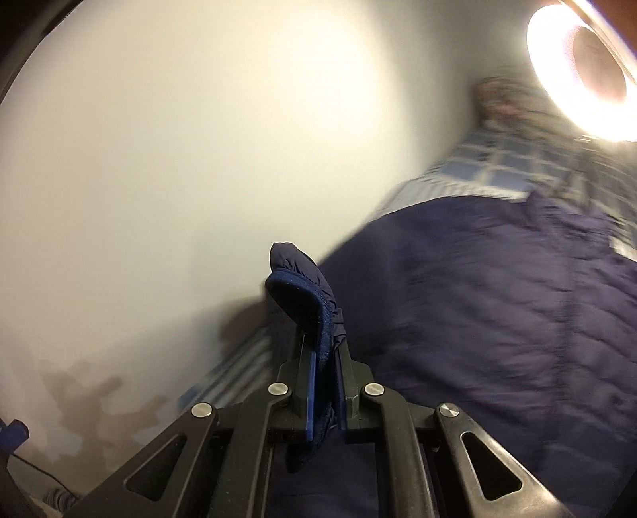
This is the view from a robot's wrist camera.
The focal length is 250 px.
the spot at (x=174, y=401) range from camera (inches): 11.8
viewer distance to the spot at (x=137, y=176) (inches): 7.7
camera depth of the spot at (x=430, y=108) (inches): 18.3
measured depth of the spot at (x=525, y=304) (inches): 7.8
farther object (the spot at (x=442, y=218) | the spot at (x=215, y=97)): spot at (x=442, y=218)
the spot at (x=500, y=161) depth (inches): 18.1
